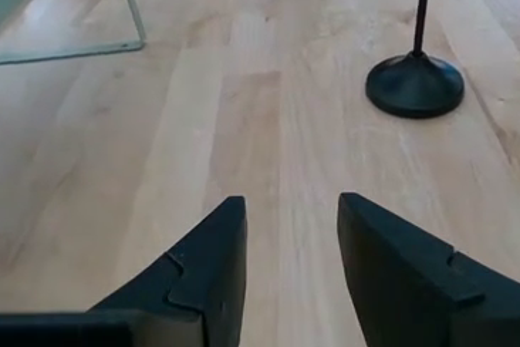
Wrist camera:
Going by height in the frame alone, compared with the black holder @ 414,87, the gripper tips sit lower.
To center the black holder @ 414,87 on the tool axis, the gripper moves 4.3 inches right and 1.1 inches down.
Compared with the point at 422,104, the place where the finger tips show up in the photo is lower.
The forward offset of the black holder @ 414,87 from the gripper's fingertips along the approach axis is 8.6 inches.
